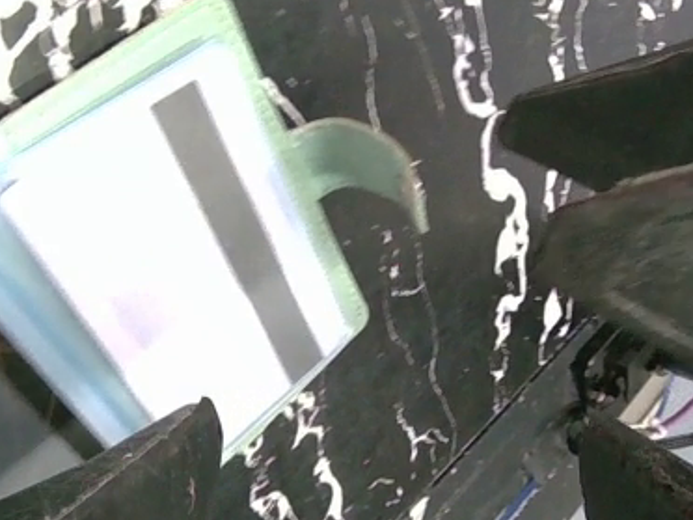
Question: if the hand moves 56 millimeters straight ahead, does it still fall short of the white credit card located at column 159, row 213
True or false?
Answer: False.

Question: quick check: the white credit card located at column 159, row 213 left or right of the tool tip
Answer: Left.

